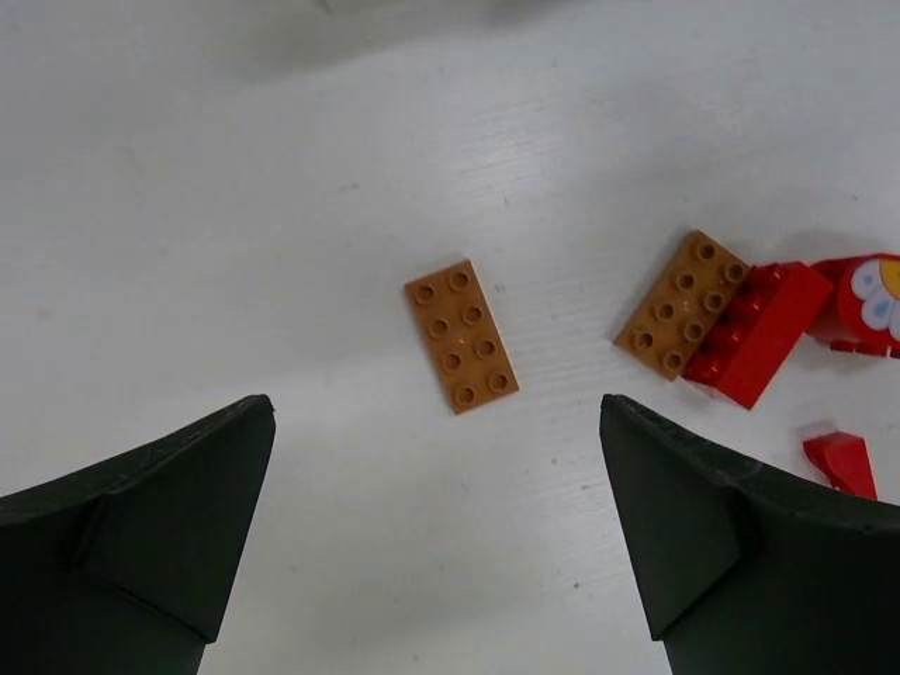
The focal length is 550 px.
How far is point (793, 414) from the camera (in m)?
0.261
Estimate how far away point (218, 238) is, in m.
0.249
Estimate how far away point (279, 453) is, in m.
0.256
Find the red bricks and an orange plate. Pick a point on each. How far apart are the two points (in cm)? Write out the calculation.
Red bricks: pixel (753, 332), depth ≈ 22.8 cm
Orange plate: pixel (463, 336), depth ≈ 24.7 cm
Difference across the image ≈ 12.1 cm
Depth difference = 24.7 − 22.8 = 1.9 cm
Straight-line distance = √(difference across the image² + depth difference²) = √(12.1² + 1.9²) = 12.2 cm
